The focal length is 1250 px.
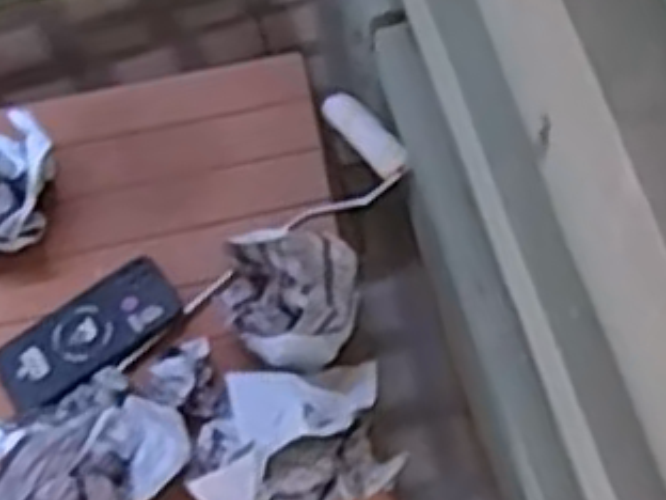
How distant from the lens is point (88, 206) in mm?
1255

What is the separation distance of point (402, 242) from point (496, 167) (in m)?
0.85

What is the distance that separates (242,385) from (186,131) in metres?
0.34

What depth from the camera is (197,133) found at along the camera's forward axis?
50.52 inches

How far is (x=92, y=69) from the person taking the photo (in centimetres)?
140.4

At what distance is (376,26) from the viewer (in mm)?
1220

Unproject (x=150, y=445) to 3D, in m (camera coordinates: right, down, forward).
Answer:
(-0.150, 0.162, 1.061)

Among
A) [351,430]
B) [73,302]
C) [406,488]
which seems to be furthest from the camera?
[406,488]

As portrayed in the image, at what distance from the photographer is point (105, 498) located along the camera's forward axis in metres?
1.04

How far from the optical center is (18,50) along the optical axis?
1351 millimetres

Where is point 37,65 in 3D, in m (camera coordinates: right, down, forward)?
(-0.318, -0.200, 1.375)

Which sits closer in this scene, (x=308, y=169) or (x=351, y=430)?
(x=351, y=430)

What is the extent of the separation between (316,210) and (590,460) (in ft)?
1.64

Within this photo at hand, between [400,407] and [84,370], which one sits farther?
[400,407]

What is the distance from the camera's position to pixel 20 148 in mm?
1183

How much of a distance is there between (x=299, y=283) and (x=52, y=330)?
0.26m

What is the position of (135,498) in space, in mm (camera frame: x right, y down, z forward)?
(-161, 204, 1052)

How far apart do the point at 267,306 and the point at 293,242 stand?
2.31 inches

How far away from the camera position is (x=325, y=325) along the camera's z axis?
1.07 m

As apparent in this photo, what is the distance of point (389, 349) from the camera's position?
1638 millimetres

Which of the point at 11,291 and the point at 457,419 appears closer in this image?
the point at 11,291

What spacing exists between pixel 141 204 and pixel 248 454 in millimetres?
335

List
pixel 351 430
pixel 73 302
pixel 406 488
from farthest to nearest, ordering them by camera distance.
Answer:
pixel 406 488 → pixel 73 302 → pixel 351 430
